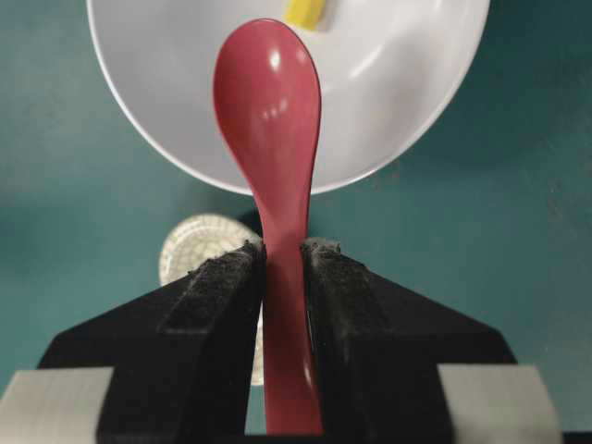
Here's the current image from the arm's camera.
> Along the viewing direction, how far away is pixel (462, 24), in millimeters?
approx. 214 mm
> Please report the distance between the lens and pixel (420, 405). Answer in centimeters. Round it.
approx. 7 cm
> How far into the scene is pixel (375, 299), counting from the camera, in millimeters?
approx. 104 mm
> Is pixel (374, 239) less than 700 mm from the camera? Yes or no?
yes
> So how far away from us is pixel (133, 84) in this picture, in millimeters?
approx. 249 mm
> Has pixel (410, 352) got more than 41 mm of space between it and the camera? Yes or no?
yes
